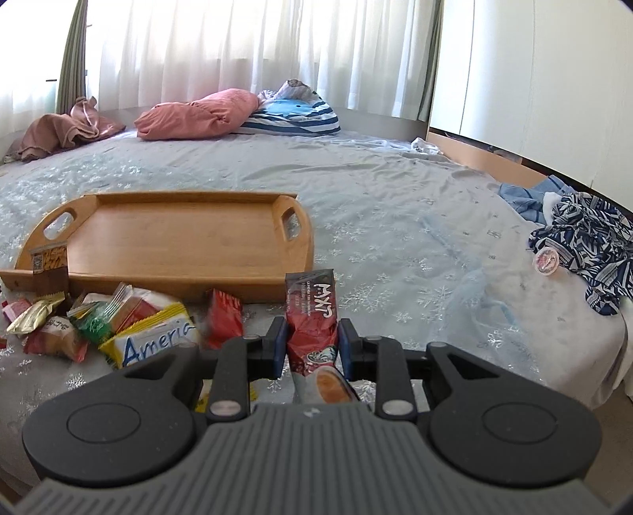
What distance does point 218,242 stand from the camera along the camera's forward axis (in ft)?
1.11

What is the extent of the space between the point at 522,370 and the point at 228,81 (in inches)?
71.87

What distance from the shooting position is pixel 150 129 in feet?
3.29

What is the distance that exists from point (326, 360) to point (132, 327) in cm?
13.1

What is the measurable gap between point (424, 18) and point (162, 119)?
1.67m

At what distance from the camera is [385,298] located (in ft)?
0.93

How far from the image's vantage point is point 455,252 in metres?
0.40

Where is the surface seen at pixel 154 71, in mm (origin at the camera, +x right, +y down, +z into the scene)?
(-954, -1084, 1332)

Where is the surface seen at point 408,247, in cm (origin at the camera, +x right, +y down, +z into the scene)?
(13.1, -0.8, 39.4)

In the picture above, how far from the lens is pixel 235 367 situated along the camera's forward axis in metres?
0.07

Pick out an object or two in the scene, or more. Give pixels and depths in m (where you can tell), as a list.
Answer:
- small red packet [224,321]: 0.197 m
- striped pillow [296,117]: 1.293 m
- pink pillow [198,117]: 1.036 m
- small round cup [545,261]: 0.371 m
- long dark red coffee sachet [311,305]
- tray [178,234]: 0.346 m

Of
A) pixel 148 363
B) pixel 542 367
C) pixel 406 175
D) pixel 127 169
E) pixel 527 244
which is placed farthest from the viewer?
pixel 406 175

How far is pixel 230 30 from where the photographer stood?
129.6cm

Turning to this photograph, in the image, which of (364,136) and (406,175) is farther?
(364,136)

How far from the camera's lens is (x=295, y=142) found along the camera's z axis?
1102 millimetres

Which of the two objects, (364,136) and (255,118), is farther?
(364,136)

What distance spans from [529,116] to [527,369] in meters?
1.09

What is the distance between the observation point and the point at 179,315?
19.4 centimetres
